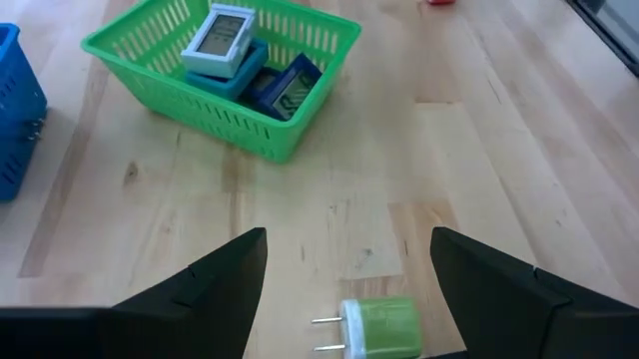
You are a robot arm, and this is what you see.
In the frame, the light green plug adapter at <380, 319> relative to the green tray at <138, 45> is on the right.
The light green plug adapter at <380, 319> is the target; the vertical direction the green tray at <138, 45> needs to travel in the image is down.
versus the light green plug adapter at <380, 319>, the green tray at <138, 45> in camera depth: farther
